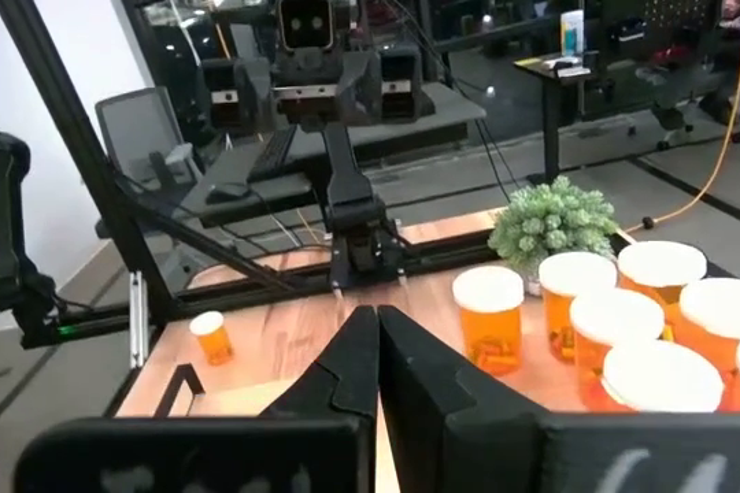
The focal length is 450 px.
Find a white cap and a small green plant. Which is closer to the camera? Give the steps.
White cap: pixel (661, 377), depth: about 20.4 cm
Small green plant: pixel (557, 218), depth: about 54.6 cm
Depths: 20.4 < 54.6
Answer: white cap
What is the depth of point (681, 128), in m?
2.935
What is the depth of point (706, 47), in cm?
204.1
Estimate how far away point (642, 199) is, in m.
2.438
